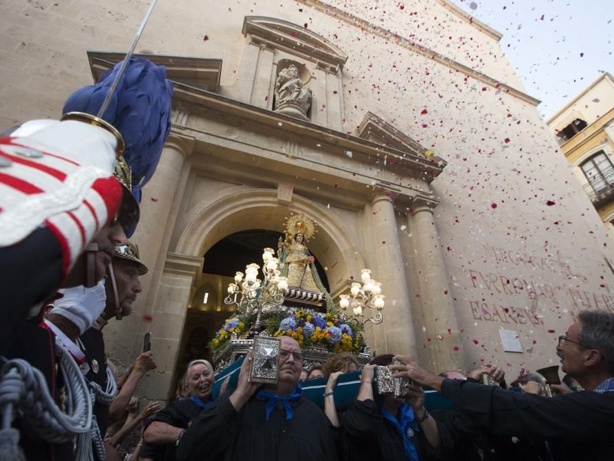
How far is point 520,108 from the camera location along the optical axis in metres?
13.4

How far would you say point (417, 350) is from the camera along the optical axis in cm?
590

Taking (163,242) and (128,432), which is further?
(163,242)

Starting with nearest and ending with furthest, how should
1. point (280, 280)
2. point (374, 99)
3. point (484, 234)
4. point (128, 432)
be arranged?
point (128, 432) → point (280, 280) → point (484, 234) → point (374, 99)

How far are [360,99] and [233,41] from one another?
4161mm

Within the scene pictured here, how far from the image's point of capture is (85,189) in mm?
683

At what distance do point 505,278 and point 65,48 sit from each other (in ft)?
38.6

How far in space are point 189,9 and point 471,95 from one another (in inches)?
415

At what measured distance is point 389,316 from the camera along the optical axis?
6.20 m

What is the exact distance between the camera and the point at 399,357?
2.33 m

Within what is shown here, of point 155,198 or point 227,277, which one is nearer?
point 155,198

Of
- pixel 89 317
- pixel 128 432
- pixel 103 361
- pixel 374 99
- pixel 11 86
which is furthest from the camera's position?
pixel 374 99

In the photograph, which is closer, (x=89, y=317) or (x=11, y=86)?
(x=89, y=317)

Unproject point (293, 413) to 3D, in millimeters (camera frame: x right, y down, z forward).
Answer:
(-90, 1205, 2097)

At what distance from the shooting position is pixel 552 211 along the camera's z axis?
10.5m

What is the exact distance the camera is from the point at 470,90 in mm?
12808

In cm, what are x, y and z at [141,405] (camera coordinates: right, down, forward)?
(-221, 234, 428)

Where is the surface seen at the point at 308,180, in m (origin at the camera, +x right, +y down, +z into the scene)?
(0.04, -1.14, 7.33)

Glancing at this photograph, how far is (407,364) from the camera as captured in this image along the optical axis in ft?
7.22

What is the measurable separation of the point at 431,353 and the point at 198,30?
10.0m

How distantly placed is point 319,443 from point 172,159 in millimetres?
5340

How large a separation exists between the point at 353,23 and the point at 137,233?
37.4 feet

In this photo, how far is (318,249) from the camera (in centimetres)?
762
